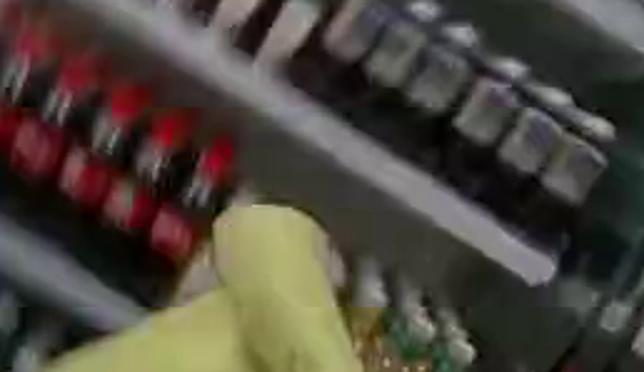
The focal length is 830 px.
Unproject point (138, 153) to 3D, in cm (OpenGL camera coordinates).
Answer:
(-24.7, 4.3, -109.5)

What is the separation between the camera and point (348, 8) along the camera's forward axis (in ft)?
3.687

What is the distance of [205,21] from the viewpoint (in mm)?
1125

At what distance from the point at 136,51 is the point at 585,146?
0.721 m

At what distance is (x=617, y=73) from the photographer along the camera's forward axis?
4.357 ft

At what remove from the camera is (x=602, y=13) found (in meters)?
1.206

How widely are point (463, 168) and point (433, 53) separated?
0.549ft

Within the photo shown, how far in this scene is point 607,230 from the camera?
109.9 centimetres

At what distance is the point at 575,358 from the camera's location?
1.043m

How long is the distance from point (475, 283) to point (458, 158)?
29.3cm

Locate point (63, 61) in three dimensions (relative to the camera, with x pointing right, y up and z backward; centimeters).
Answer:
(-36.3, 17.4, -114.1)

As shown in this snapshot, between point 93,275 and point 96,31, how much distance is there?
0.472m

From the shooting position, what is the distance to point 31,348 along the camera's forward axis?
3.788 ft

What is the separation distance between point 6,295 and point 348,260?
51.7 cm

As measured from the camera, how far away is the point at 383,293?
116.2 cm

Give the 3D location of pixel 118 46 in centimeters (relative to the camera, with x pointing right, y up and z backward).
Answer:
(-34.0, 23.2, -136.5)

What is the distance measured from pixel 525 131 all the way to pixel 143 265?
21.99 inches

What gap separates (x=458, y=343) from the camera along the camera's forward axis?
1.177 metres
